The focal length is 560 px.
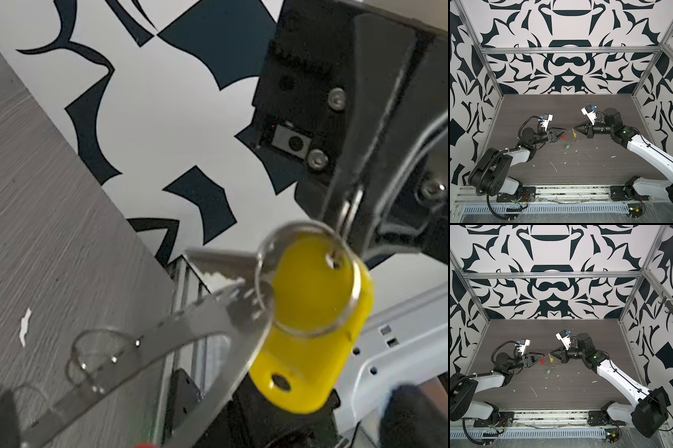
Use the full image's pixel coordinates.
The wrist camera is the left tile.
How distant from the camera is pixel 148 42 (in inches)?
27.82

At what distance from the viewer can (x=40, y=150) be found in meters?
0.615

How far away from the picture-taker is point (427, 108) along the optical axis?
0.501ft

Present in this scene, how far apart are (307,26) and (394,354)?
354mm

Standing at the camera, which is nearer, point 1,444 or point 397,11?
point 1,444

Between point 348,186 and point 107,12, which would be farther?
point 107,12

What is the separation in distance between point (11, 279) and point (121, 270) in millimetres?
191

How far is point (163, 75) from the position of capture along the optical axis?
0.724m

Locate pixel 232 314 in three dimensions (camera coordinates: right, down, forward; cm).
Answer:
(0.2, 1.7, 13.0)

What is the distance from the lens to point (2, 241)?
476 mm

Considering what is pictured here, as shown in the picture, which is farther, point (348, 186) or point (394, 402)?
point (348, 186)

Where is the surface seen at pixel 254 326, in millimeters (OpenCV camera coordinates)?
(6, 19, 129)

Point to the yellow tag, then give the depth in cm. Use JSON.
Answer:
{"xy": [310, 306], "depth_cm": 12.9}

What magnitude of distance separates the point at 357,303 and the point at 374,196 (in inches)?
0.89

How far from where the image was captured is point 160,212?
0.800 metres

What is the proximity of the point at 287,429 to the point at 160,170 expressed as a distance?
39.3 centimetres

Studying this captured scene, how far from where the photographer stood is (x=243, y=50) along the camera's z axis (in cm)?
71.0

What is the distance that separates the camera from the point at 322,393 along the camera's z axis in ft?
0.439
